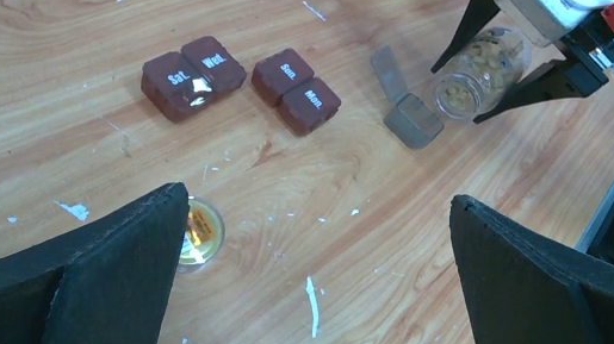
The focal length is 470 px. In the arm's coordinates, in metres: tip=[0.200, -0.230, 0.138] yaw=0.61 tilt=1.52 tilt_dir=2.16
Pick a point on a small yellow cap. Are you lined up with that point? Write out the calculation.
Small yellow cap: pixel (202, 229)
Spot straight below the gripper: (221, 310)
Offset right in the image ≈ -0.020 m
Offset up in the image ≈ 0.035 m
Image right, in the arm's axes = (cos(yaw), sin(yaw)) = (cos(0.61), sin(0.61)) = (0.820, 0.573)
Image up, in the arm's axes = (-sin(yaw), cos(yaw)) = (-0.573, 0.820)
Move = offset right * image right + offset up * image up = -0.020 * (0.820, 0.573) + 0.035 * (-0.573, 0.820) = (-0.036, 0.017) m
Target = tip + move = (0.200, -0.230) + (-0.036, 0.017) = (0.164, -0.213) m
Distance to move = sqrt((-0.036)^2 + 0.017^2) = 0.040 m
Lined up (within 0.02 m)? 0.040 >= 0.02, so no
